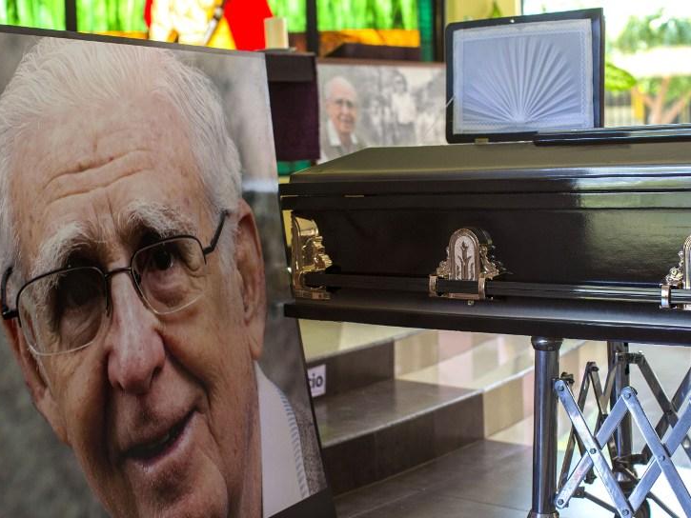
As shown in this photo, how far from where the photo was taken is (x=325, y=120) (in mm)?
5453

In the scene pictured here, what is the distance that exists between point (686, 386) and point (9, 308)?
4.37 feet

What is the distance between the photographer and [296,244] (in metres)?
2.38

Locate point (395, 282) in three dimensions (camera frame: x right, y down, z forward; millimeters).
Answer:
(103, 49, 2206)

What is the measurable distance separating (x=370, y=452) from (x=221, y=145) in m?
1.26

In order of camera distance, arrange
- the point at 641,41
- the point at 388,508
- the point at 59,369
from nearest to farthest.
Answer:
the point at 59,369 → the point at 388,508 → the point at 641,41

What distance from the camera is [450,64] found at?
98.1 inches

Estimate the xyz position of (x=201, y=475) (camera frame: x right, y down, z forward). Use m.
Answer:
(-0.28, 0.43, 2.09)

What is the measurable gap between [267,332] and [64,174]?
0.67 m

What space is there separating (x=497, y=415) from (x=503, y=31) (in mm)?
1794

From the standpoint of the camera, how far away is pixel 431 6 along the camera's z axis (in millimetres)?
6619

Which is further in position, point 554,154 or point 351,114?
point 351,114

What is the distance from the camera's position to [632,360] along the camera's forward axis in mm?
2348

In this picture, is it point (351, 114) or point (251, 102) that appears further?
point (351, 114)

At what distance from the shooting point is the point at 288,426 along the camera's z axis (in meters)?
2.40

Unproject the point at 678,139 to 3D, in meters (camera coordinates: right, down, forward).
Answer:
(0.61, -0.22, 1.96)

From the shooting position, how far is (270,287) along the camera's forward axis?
2.42 m

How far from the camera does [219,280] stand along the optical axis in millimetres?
2229

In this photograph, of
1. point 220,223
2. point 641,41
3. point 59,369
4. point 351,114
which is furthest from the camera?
point 641,41

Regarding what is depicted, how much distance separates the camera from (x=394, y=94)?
19.5 feet

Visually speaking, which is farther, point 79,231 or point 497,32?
point 497,32

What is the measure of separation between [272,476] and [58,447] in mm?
585

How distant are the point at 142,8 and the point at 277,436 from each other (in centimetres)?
315
